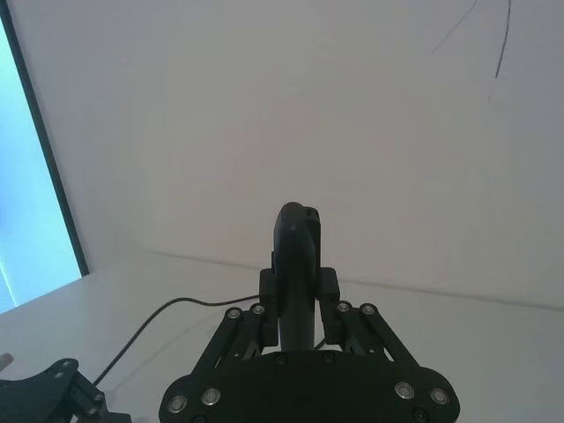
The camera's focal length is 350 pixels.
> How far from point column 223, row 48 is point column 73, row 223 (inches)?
approximately 30 inches
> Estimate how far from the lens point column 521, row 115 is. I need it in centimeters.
approximately 43 centimeters
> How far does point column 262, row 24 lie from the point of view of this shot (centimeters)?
approximately 55 centimeters
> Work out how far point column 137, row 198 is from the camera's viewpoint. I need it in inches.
approximately 33 inches
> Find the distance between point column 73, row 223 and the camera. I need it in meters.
approximately 1.03 meters
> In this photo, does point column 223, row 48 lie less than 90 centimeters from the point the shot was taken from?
yes
